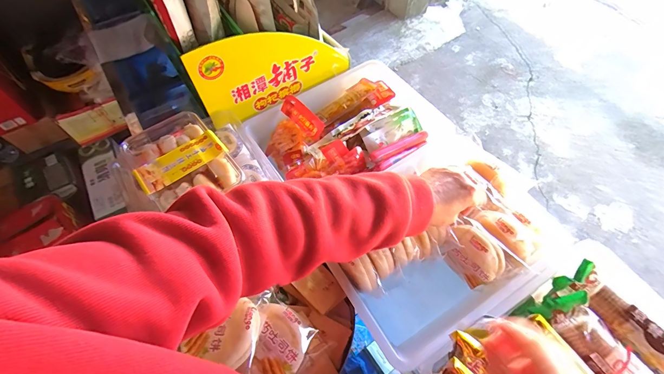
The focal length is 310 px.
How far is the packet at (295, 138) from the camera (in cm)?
59.2
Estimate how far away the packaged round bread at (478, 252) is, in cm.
45.9
